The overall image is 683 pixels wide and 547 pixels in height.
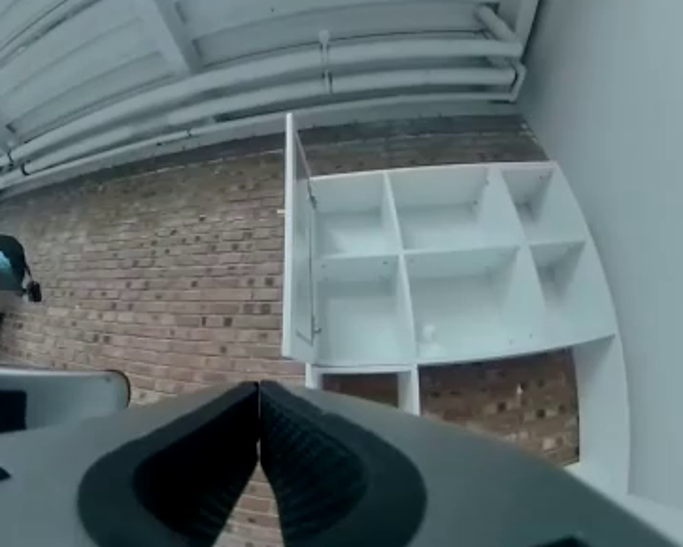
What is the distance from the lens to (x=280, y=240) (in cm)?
120.7

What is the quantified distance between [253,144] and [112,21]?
1.08 m

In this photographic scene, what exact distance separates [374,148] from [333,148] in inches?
8.23

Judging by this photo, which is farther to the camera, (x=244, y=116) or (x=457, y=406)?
(x=244, y=116)

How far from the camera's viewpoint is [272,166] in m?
1.36

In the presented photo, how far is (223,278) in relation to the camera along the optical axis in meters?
1.14

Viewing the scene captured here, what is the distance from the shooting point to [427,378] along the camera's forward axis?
1010 millimetres

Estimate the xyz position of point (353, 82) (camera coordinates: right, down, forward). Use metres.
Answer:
(0.099, -0.872, 1.178)

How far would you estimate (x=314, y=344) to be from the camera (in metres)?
0.76

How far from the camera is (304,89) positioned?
3.874ft

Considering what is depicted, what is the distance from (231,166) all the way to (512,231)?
1.29 metres

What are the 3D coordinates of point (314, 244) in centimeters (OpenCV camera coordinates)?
(-8.3, -9.1, 88.8)

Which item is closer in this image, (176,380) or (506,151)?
(176,380)

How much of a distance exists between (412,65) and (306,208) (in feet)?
3.58

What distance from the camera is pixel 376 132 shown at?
1422 mm

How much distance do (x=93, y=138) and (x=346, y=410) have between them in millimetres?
1988

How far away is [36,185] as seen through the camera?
140.9cm

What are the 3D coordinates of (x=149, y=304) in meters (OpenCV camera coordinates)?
(-0.849, 0.159, 1.091)

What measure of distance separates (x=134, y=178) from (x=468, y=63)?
2008mm

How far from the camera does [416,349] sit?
76.0cm
